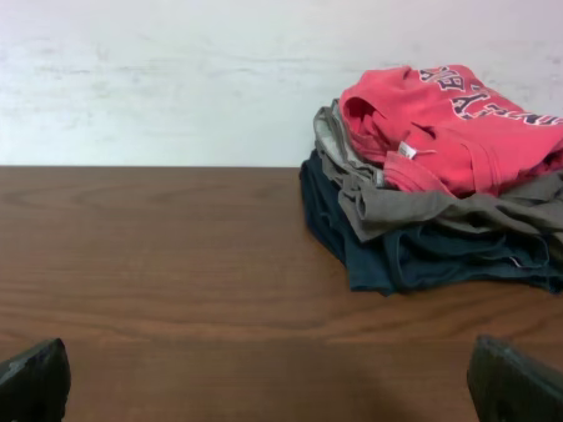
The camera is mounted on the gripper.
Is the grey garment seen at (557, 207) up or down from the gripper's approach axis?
down
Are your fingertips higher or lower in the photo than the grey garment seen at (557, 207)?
lower
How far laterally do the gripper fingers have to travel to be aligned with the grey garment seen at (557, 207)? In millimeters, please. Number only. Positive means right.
251
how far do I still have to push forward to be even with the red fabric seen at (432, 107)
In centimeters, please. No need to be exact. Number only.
35
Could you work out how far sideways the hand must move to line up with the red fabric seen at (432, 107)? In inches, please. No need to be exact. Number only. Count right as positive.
7
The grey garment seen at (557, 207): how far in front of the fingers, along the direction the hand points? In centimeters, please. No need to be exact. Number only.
25
